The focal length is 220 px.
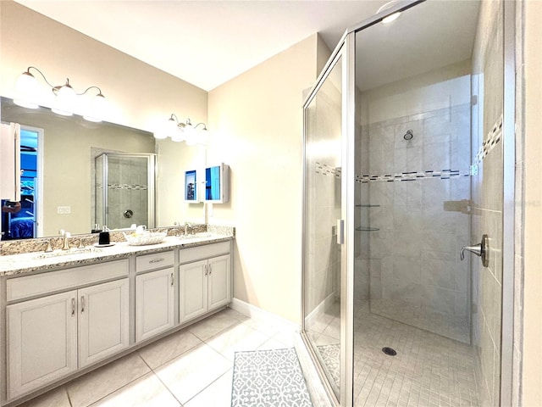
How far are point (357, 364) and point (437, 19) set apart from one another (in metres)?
2.50

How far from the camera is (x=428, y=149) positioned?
2061 mm

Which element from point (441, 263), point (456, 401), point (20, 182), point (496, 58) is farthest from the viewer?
point (441, 263)

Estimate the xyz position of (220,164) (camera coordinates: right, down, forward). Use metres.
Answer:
(-0.58, -0.45, 2.50)

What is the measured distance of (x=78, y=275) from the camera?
1.43m

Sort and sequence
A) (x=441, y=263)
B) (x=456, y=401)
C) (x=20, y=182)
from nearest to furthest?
1. (x=456, y=401)
2. (x=20, y=182)
3. (x=441, y=263)

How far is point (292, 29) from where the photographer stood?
1844mm

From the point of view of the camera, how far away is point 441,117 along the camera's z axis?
199 centimetres

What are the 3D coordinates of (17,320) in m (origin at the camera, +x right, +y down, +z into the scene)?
(-1.43, 0.66, 1.23)

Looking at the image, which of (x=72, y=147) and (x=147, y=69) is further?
(x=147, y=69)

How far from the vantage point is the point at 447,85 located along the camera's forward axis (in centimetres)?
198

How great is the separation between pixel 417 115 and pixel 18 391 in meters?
3.52

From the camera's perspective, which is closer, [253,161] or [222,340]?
[222,340]

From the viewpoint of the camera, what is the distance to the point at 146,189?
2.31 meters

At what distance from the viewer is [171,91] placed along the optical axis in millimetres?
2508

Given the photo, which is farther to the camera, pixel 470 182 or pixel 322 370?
pixel 470 182

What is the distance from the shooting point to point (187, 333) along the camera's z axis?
2023 mm

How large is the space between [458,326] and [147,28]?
3.64 metres

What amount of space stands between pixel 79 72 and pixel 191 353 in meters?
2.53

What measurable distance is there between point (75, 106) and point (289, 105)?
5.97ft

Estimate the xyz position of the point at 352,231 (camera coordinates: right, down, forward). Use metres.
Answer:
(0.42, 0.15, 1.13)

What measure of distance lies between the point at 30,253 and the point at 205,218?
1.52 m

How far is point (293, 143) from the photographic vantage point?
2.01 m
